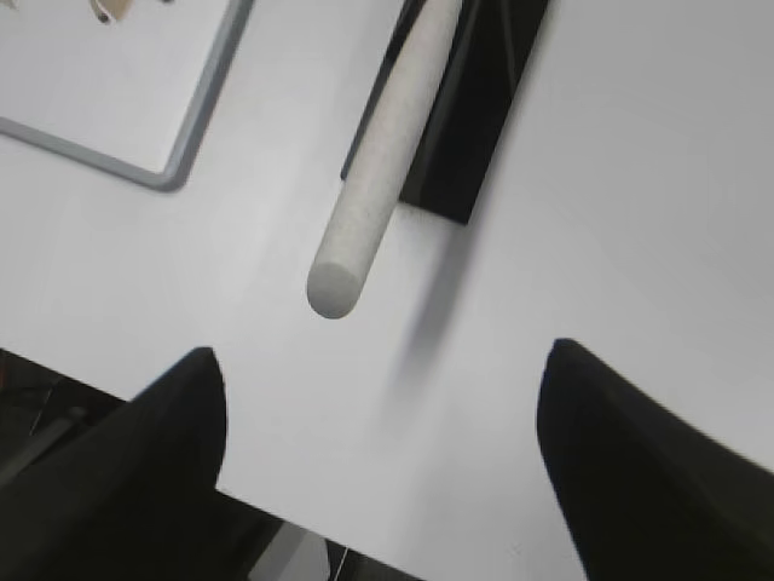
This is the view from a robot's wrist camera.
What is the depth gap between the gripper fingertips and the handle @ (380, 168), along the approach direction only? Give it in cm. 8.9
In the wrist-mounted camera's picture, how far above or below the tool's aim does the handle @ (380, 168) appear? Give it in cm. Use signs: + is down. -2.3
